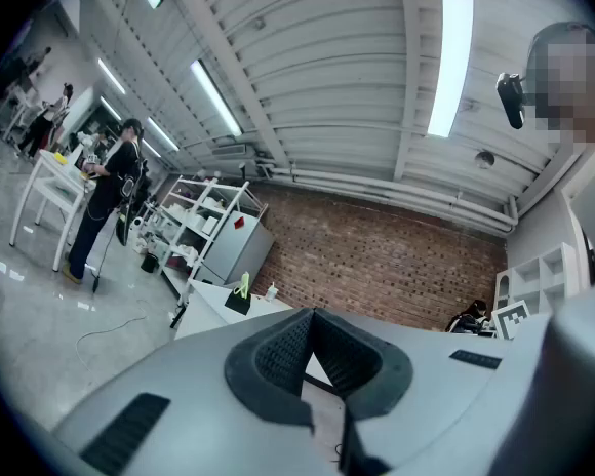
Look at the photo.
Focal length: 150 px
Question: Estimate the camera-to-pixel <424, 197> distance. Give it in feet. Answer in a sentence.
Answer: Pixel <424, 197> sits 5.3 feet from the camera.

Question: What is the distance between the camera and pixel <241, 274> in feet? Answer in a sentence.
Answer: The distance from the camera to pixel <241, 274> is 6.5 feet.

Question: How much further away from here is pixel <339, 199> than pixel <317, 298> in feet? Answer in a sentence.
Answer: From the viewpoint, pixel <339, 199> is farther than pixel <317, 298> by approximately 1.7 feet.

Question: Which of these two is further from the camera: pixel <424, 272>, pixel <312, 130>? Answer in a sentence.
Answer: Comparing pixel <312, 130> and pixel <424, 272>, the more distant object is pixel <312, 130>.

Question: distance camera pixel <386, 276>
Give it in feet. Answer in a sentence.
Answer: Seen from the camera, pixel <386, 276> lies at a depth of 5.7 feet.

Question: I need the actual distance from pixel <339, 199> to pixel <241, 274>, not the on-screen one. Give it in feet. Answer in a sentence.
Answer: The segment joining pixel <339, 199> and pixel <241, 274> has a length of 6.1 feet.

